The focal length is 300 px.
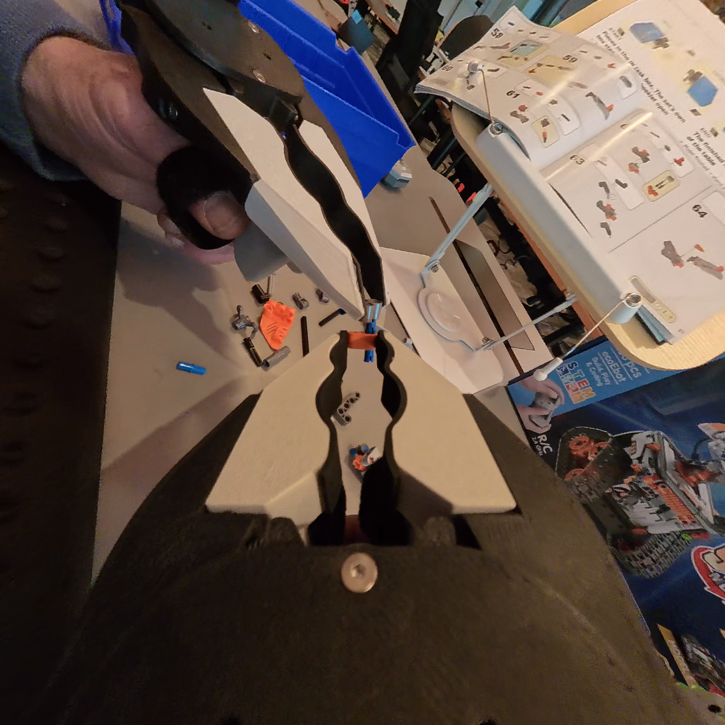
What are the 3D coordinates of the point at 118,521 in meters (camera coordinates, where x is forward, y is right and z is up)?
(0.146, -0.117, -0.076)

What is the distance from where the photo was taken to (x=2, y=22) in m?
0.13

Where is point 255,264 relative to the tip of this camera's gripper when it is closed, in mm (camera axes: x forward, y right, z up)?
(-2, -54, 34)

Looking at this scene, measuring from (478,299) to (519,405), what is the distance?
20.6cm

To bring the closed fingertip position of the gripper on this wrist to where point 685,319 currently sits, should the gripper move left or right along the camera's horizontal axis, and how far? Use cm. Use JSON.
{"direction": "right", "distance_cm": 26.0}

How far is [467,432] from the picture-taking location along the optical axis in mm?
80

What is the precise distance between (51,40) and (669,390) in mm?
500

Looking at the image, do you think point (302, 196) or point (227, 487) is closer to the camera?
point (227, 487)

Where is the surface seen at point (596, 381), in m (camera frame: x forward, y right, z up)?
(0.347, 0.267, -0.021)

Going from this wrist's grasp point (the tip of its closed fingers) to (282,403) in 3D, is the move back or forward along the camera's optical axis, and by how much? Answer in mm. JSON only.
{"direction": "back", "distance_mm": 63}

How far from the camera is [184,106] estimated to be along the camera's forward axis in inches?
4.15

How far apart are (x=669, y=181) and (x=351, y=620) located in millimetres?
401

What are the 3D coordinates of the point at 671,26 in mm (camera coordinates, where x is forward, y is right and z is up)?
(294, 299, 325)

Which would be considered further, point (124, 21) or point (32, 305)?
point (32, 305)

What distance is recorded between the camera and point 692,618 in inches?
10.49

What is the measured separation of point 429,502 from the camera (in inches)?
2.62

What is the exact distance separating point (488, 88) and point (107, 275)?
361 mm

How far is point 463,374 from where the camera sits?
38.2 cm

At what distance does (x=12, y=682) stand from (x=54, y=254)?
185 mm

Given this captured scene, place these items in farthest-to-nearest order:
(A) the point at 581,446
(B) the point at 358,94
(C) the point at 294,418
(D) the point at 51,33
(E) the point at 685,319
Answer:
(B) the point at 358,94 > (A) the point at 581,446 > (E) the point at 685,319 > (D) the point at 51,33 > (C) the point at 294,418

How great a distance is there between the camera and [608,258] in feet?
0.83

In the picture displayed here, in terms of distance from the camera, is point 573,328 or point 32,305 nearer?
point 32,305

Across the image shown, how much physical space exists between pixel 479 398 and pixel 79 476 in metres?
0.37

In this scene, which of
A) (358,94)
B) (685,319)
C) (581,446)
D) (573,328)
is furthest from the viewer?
(573,328)

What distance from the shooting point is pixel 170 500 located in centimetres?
6.4

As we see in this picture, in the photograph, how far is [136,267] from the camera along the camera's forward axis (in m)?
0.21

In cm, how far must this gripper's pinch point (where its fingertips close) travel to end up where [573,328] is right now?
206.0
